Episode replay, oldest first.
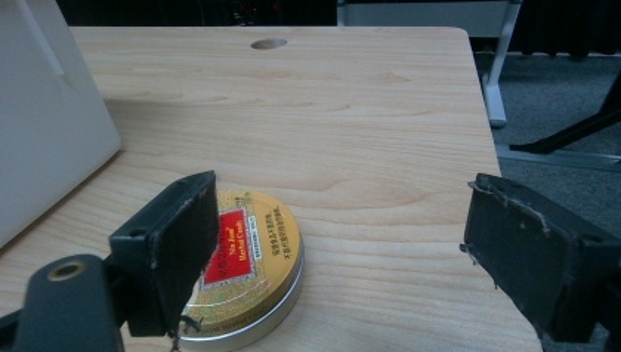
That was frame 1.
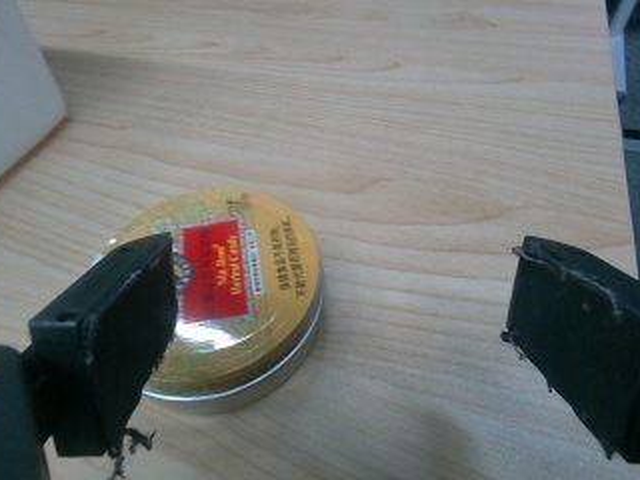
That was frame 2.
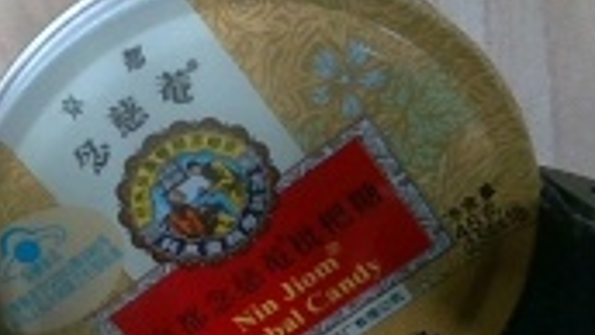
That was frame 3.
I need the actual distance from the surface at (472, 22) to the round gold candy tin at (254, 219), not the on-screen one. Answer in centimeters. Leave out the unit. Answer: 8.4
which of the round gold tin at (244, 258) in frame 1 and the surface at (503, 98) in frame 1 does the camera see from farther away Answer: surface at (503, 98) in frame 1
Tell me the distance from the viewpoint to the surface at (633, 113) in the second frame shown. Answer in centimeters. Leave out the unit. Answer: 115.8
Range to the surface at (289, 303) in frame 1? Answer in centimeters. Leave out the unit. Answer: 13.2
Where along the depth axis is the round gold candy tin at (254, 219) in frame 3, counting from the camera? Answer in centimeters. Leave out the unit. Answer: 8.4
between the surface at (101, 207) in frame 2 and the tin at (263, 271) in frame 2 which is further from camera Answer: surface at (101, 207) in frame 2
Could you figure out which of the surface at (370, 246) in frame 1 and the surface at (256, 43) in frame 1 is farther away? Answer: surface at (256, 43) in frame 1
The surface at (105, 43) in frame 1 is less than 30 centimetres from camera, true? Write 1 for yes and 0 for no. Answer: 0
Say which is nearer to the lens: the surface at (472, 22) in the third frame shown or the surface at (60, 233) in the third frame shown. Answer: surface at (60, 233) in the third frame shown
